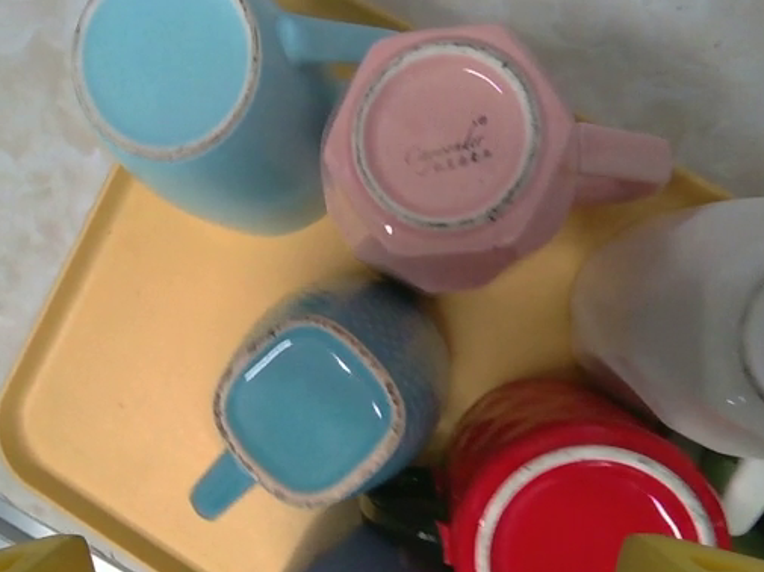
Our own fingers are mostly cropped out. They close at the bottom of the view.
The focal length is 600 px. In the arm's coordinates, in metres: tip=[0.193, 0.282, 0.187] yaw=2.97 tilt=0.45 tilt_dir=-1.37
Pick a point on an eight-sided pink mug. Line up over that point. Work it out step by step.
Eight-sided pink mug: pixel (450, 153)
Going straight down, the gripper lands at: (397, 459)
Gap right in the picture ≈ 0.013 m
Gap up in the picture ≈ 0.081 m
Picture right, in the arm's axes = (cos(yaw), sin(yaw)) = (cos(2.97), sin(2.97)) = (-0.985, 0.171)
Picture up, in the arm's axes = (-sin(yaw), cos(yaw)) = (-0.171, -0.985)
Move = gap right × picture right + gap up × picture up = 0.013 × (-0.985, 0.171) + 0.081 × (-0.171, -0.985) = (-0.027, -0.078) m
Target = tip + move = (0.193, 0.282) + (-0.027, -0.078) = (0.166, 0.204) m
Distance to move = √((-0.027)² + (-0.078)²) = 0.083 m
Already lined up (within 0.02 m)? 0.083 ≥ 0.02, so no
